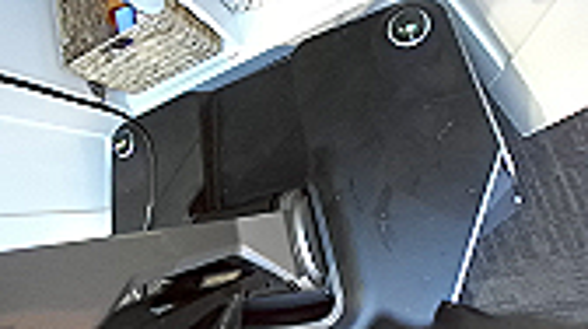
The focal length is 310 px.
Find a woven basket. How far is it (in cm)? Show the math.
Position in the image: (131, 61)
Edges: (61, 47), (218, 47)
Apparent size = 218 - 61 = 157 px
Actual size ≈ 38.0 cm
Depth = focal length * actual size / apparent size = 310 * 38.0 / 157 = 75.0 cm
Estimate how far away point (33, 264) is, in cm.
13.7
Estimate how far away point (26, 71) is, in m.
0.66
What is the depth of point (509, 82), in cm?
46.7
